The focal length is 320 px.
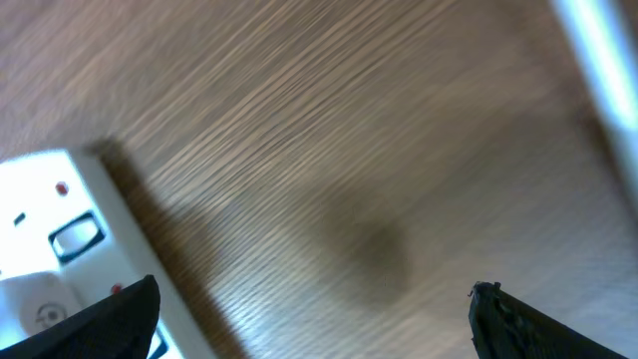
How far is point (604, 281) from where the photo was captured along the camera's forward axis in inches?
4.39

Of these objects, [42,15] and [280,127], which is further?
[42,15]

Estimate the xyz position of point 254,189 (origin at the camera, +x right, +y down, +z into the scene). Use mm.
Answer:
(-27, 5, 143)

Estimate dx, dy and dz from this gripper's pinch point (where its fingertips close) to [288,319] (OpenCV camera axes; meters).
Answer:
(-0.011, 0.024, 0.040)

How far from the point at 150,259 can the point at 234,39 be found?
0.109 meters

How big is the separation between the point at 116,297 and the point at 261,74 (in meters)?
0.107

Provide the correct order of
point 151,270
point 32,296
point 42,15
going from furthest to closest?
point 42,15 → point 151,270 → point 32,296

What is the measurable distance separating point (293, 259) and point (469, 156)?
0.269ft

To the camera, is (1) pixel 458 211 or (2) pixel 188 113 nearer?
(1) pixel 458 211

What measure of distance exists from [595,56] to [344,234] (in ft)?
0.367

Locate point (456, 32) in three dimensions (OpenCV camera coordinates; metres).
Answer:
(0.057, -0.059, 0.131)

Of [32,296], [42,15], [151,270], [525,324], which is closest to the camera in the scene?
[525,324]

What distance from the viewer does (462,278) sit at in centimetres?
12.2

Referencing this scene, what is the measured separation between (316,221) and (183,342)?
0.073 m

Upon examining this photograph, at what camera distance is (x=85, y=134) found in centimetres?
16.6

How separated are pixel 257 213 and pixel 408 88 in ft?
0.272

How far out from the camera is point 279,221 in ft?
0.458

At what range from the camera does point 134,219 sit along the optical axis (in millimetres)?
152

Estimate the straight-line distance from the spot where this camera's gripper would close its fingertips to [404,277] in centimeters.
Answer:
4.7

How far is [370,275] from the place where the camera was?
5.09 inches

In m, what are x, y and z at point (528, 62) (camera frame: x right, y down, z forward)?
(0.082, -0.045, 0.123)

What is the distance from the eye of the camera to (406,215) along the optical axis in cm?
12.8

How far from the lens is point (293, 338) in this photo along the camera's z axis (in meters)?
0.134

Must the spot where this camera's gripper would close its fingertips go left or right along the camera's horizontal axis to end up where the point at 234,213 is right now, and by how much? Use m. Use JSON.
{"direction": "left", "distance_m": 0.036}

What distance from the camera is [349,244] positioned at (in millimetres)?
132

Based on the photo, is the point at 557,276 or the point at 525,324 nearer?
the point at 525,324

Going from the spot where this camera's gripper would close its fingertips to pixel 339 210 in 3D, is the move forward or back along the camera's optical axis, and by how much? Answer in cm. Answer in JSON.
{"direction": "forward", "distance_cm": 4.0}
